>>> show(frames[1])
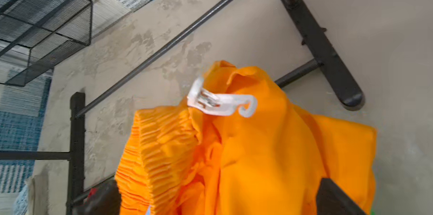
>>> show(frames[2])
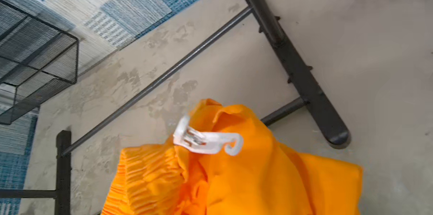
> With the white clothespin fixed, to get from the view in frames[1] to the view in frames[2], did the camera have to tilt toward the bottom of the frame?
No
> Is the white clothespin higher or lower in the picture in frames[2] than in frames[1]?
Lower
